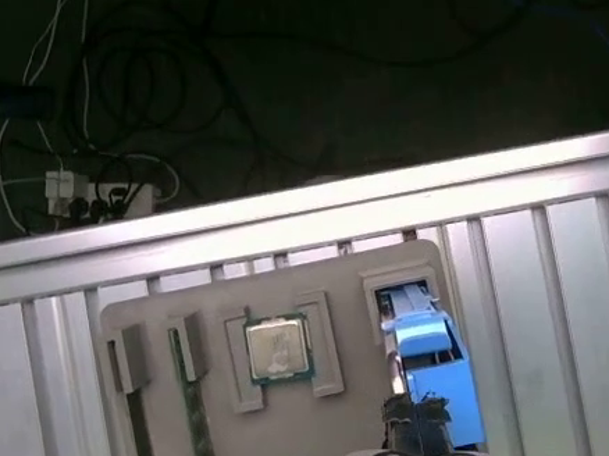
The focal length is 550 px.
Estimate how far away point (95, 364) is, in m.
0.330
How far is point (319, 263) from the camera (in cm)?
32.6
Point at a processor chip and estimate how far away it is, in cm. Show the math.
Position in the image: (275, 339)
Opposite edges: (274, 318), (282, 380)
Span in pixels = sqrt((282 - 274)^2 + (380 - 318)^2) = 63 px
Physical span: about 3.6 cm
Distance from the camera = focal length * physical span / span in pixels = 550 * 3.6 / 63 = 31.4 cm
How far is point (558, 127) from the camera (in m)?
1.148
